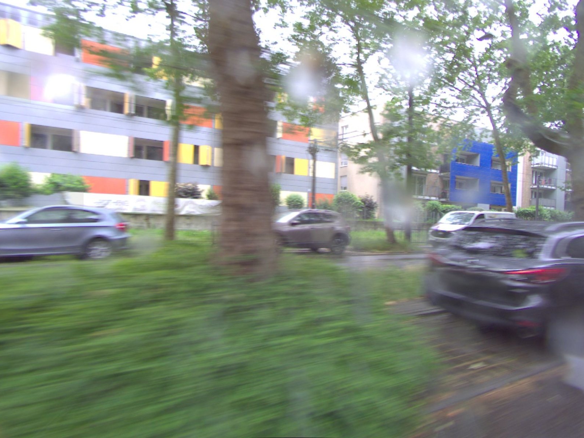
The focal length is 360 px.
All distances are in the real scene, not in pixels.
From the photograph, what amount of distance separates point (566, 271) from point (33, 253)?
1126 cm

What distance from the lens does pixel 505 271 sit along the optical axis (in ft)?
13.0

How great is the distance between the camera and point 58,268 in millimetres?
9386

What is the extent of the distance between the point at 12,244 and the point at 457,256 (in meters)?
9.99

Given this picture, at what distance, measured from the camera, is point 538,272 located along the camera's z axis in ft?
12.4

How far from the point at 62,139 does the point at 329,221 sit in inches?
995

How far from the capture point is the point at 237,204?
152 inches

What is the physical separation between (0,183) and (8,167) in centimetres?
89

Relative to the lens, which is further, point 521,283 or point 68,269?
point 68,269

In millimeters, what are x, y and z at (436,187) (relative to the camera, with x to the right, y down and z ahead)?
(16209, -3377, 40227)

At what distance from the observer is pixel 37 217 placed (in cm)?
919

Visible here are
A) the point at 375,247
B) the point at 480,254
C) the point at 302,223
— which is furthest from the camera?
the point at 375,247

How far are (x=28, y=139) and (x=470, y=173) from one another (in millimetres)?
41499

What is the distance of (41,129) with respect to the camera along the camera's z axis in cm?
2359

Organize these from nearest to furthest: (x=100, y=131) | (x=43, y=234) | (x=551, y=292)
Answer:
1. (x=551, y=292)
2. (x=43, y=234)
3. (x=100, y=131)

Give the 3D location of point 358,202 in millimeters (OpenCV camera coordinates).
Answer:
(5531, -1350, 29902)

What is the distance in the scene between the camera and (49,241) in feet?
30.6

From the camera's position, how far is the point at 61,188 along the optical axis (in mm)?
18619

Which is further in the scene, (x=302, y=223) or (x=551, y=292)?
(x=302, y=223)

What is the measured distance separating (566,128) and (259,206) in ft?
30.9

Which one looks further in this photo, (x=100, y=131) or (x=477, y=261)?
(x=100, y=131)

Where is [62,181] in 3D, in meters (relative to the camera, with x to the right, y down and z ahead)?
(-12.10, -1.90, 19.09)

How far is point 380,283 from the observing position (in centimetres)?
632
